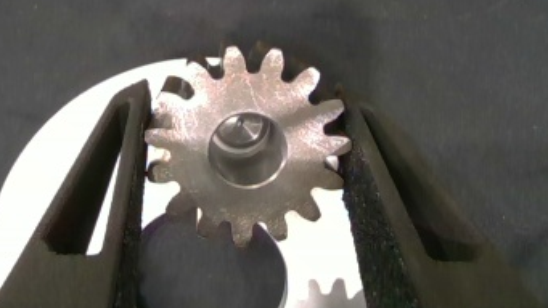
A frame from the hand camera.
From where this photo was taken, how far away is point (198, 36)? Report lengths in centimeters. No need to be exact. It's roughly 16 cm from the lens.
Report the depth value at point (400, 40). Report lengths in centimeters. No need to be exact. It's about 16 cm away.
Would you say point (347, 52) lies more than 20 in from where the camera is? No.
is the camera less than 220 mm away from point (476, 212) Yes.
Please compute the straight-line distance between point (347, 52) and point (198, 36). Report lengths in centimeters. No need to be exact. ~5 cm
